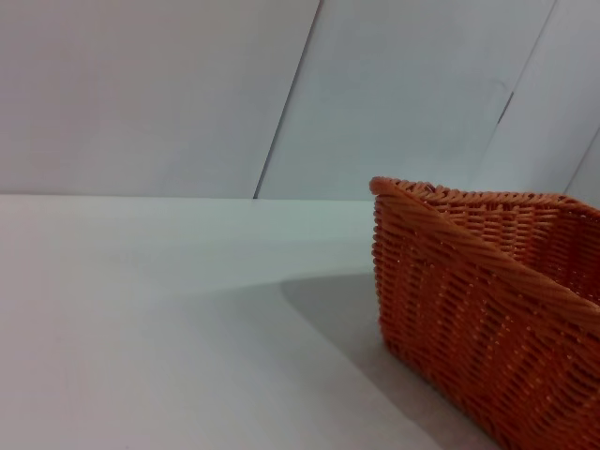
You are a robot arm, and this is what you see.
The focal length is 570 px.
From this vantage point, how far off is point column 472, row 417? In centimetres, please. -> Around 30.8 centimetres.
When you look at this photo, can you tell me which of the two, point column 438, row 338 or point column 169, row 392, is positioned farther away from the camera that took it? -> Point column 438, row 338.
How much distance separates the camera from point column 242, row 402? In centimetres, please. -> Around 26.8 centimetres.
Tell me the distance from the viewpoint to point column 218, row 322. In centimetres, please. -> Around 32.1 centimetres.
